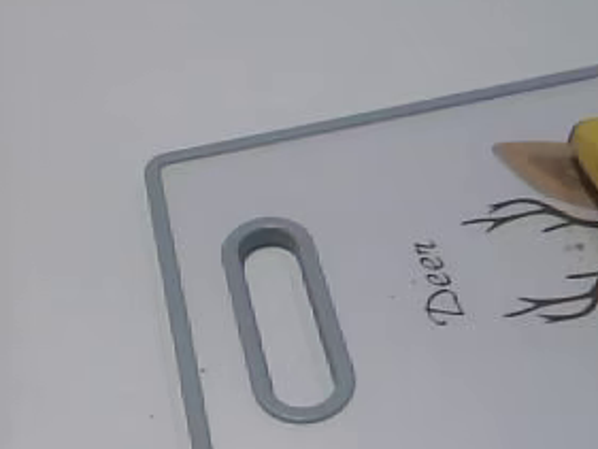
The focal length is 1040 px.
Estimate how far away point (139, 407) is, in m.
0.405
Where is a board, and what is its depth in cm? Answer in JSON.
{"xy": [520, 392], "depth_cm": 38.2}
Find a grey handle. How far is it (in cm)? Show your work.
Pixel: (260, 233)
Edges: (240, 334), (333, 306)
Size in pixels = sqrt((333 - 240)^2 + (334 - 306)^2) = 97 px
Physical size: about 3.9 cm
Distance = focal length * physical size / size in pixels = 1040 * 3.9 / 97 = 41.8 cm
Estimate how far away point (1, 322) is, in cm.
44.3
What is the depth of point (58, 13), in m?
0.581
